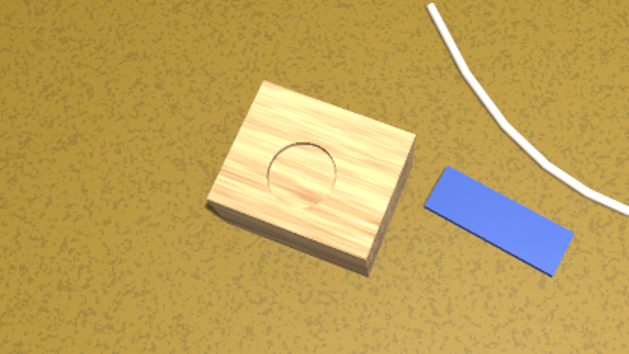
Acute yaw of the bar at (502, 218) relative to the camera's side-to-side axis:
32°
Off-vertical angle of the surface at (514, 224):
90°
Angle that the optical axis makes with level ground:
71°
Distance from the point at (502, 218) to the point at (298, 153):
10 centimeters
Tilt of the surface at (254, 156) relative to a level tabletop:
0°
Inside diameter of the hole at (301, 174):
3 centimeters
